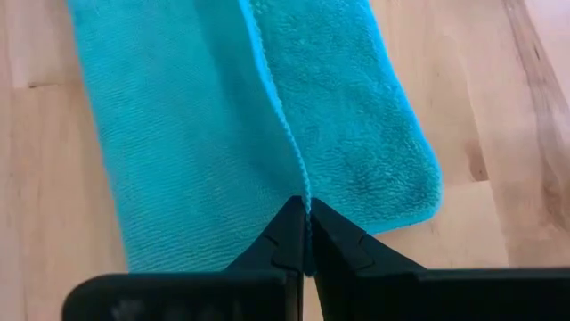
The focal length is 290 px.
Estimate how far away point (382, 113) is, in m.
0.155
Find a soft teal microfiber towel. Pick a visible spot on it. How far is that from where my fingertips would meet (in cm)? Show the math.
Where the fingertips would meet: pixel (311, 208), depth ≈ 10.9 cm
Soft teal microfiber towel: pixel (252, 111), depth ≈ 15.5 cm
Forward = object depth − fingertip depth = 15.5 − 10.9 = 4.6 cm
Right of the fingertips ≈ -2.7 cm
Down from the fingertips ≈ -4.4 cm
Straight-line distance = √(forward² + right² + down²) = √(4.6² + (-2.7)² + (-4.4)²) = 6.9 cm
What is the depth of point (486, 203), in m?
0.157
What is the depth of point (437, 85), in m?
0.165
